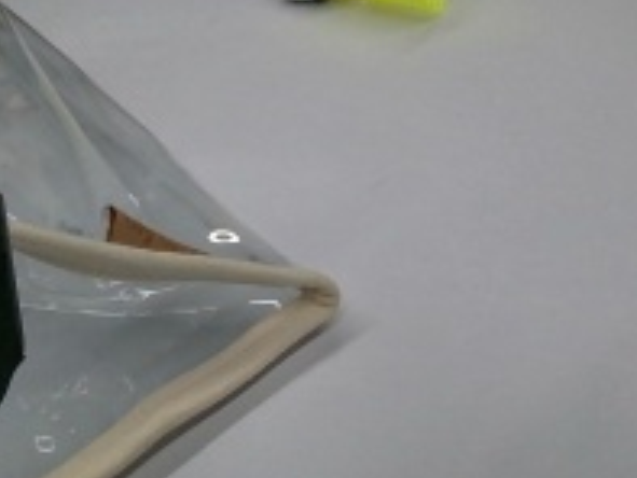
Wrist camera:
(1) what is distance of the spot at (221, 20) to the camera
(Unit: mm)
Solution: approx. 342 mm
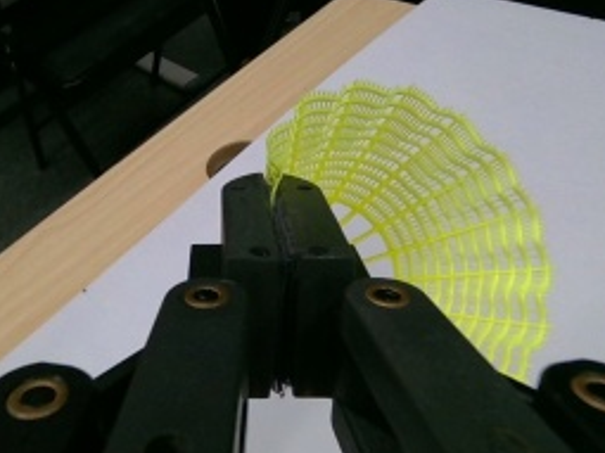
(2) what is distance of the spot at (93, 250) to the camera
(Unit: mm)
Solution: approx. 346 mm
